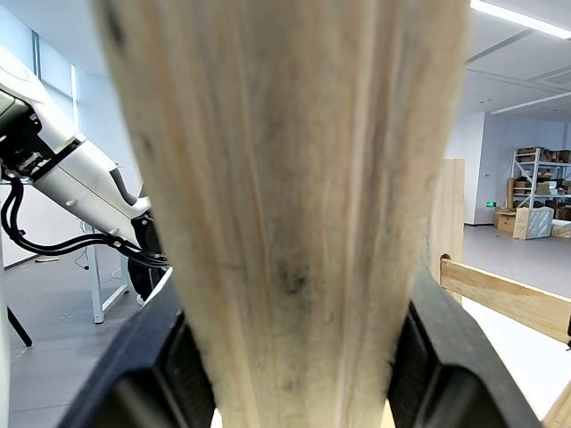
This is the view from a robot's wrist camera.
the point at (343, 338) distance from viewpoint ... 0.060 metres
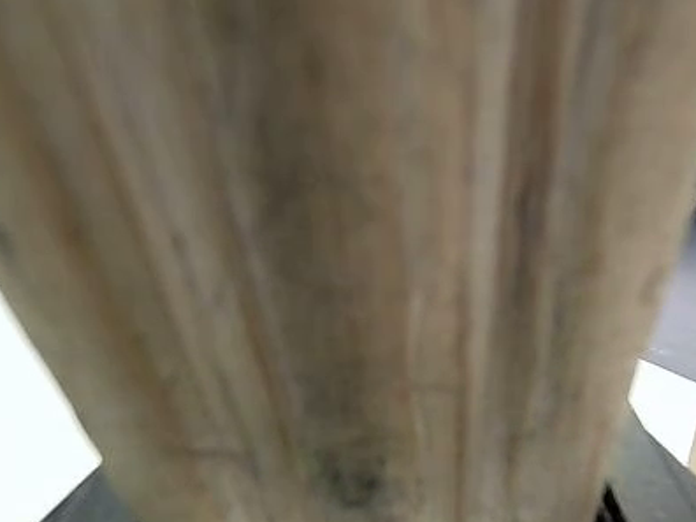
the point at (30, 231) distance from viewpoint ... 0.049 metres
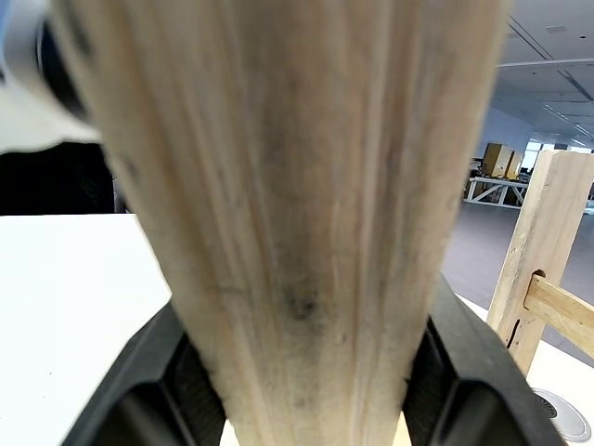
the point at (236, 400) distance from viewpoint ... 0.066 metres
